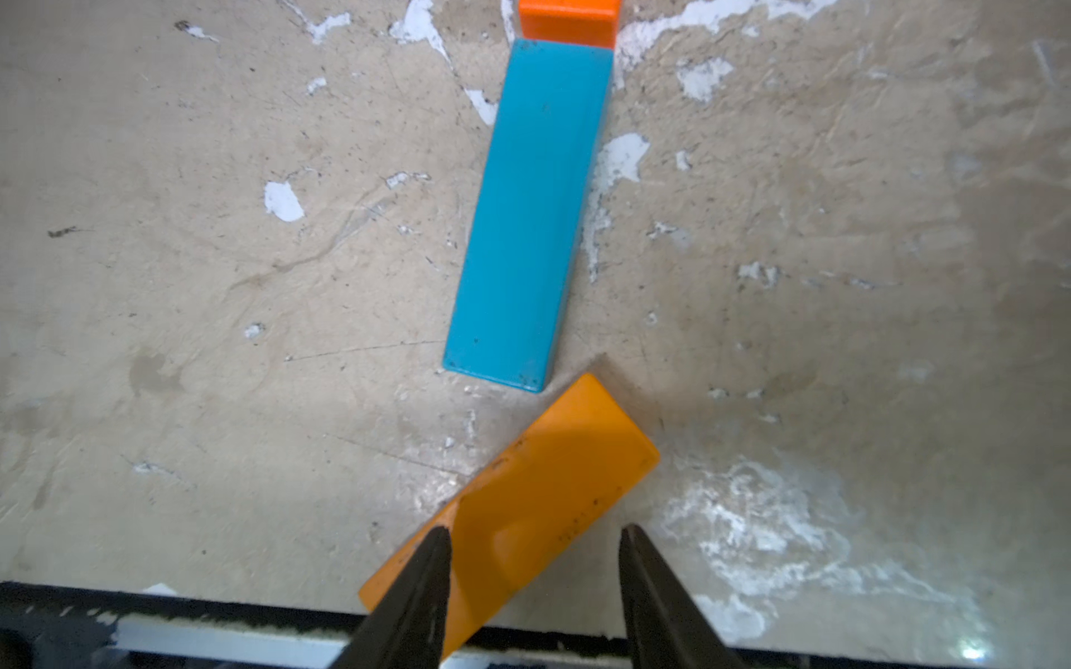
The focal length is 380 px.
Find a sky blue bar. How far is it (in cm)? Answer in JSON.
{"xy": [544, 140], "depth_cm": 10.4}
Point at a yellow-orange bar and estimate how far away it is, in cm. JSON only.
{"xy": [582, 456], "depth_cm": 10.4}
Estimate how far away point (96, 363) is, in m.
0.138
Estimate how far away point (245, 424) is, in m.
0.128
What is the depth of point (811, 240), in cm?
10.7
